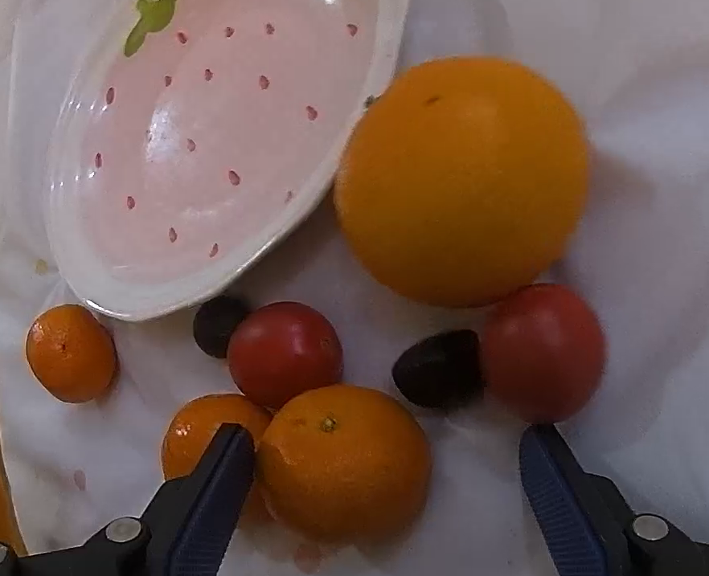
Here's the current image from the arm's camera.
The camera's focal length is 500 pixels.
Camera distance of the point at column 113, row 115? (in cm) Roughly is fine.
Roughly 23 cm.
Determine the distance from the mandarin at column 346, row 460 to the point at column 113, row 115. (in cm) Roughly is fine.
Roughly 22 cm.
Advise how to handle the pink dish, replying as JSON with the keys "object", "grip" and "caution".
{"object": "pink dish", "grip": "pinch the rim gently", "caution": "it looks glossy and breakable, so avoid squeezing hard or dropping it"}
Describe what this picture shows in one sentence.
A robot gripper hovers over a white cloth holding several orange citrus fruits, two round red items, two small dark items and a pink dish with a strawberry-like pattern.
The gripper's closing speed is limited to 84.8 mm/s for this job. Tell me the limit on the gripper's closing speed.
84.8 mm/s
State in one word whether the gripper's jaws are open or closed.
Open
